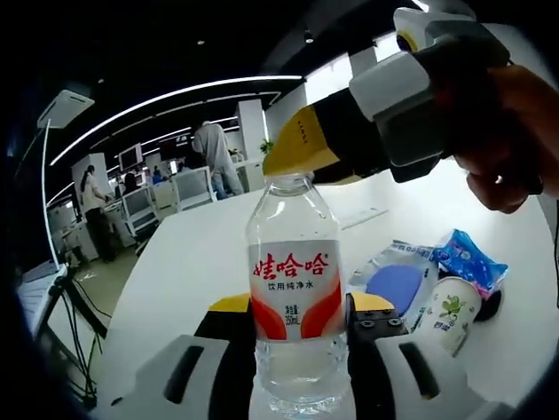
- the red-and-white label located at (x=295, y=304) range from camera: 7.6 cm
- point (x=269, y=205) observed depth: 9.6 cm
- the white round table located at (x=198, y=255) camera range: 41.9 cm
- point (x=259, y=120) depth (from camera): 520.4 cm
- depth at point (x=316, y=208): 9.3 cm
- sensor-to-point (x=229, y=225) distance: 56.6 cm
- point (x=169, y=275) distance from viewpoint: 35.0 cm
